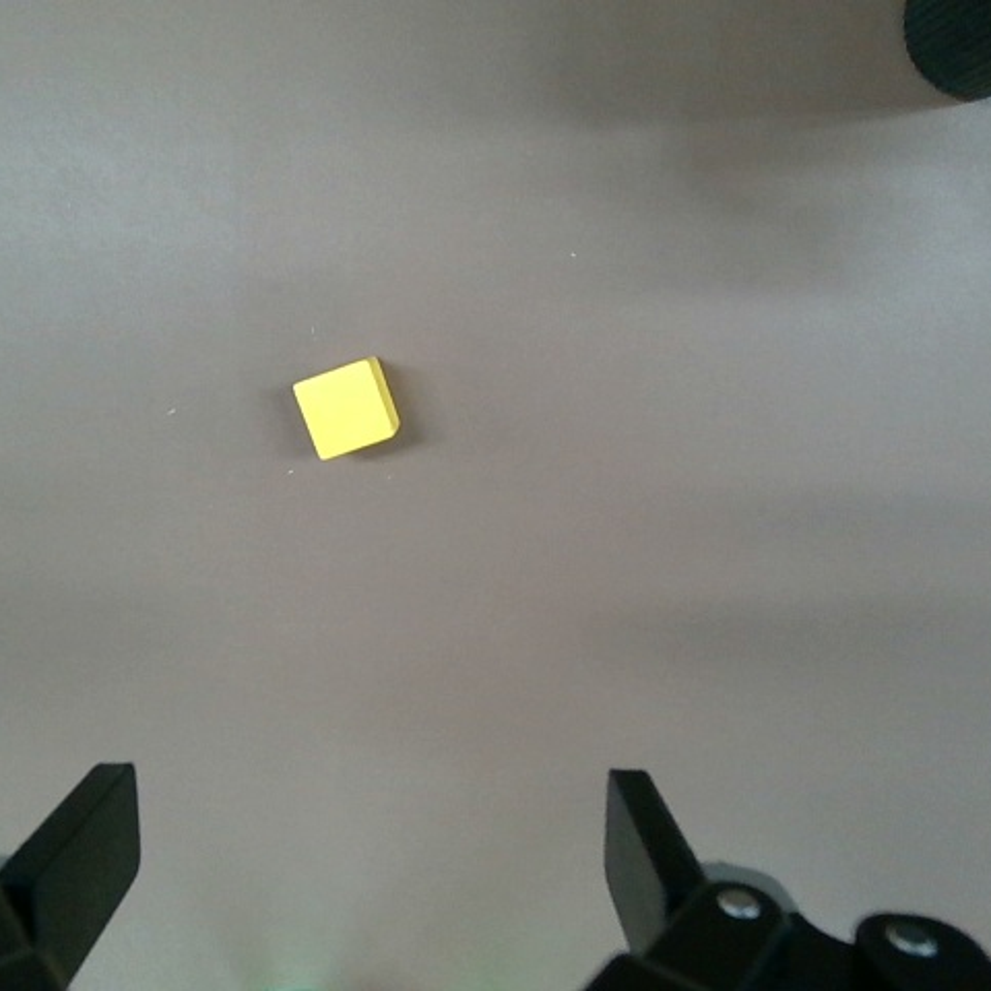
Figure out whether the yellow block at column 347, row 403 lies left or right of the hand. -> Left, that's it.
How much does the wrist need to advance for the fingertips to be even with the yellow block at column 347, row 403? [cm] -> Roughly 32.5 cm.
